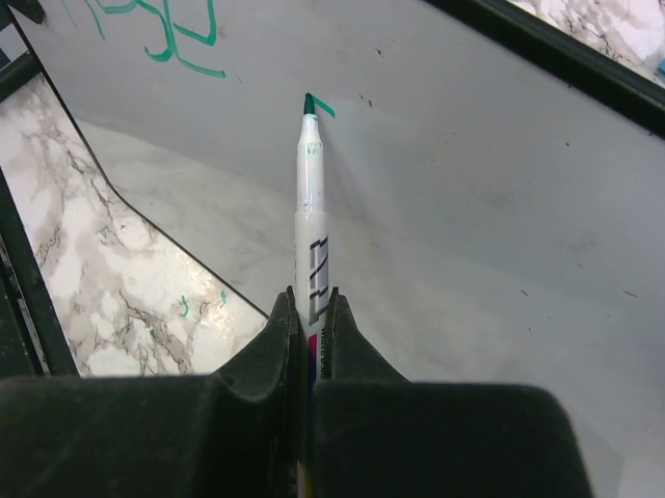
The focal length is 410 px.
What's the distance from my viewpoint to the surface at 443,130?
4.1 inches
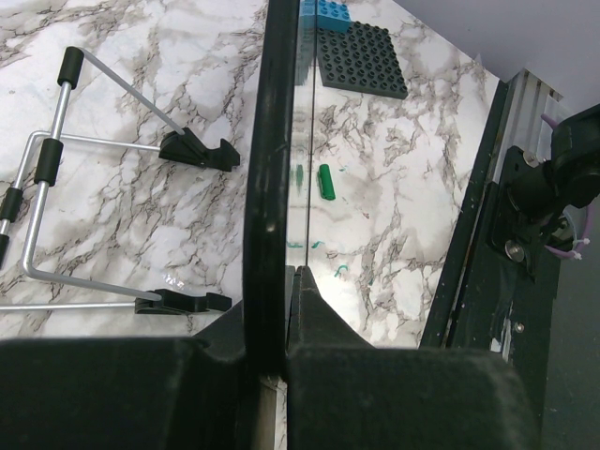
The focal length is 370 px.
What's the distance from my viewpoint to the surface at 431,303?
15.7 inches
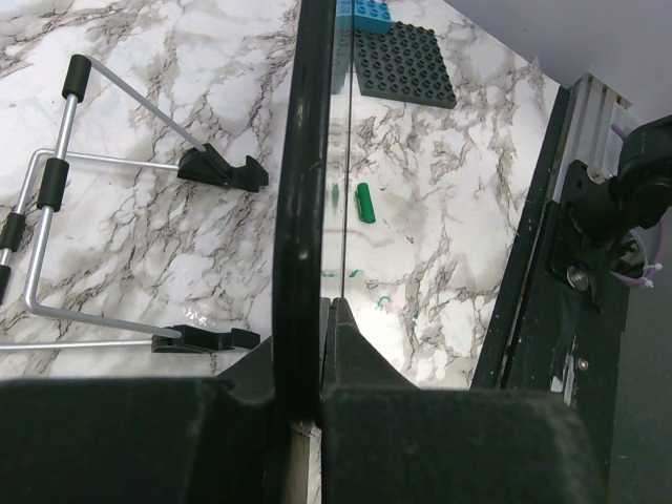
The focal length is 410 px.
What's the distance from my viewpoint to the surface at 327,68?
3.0 inches
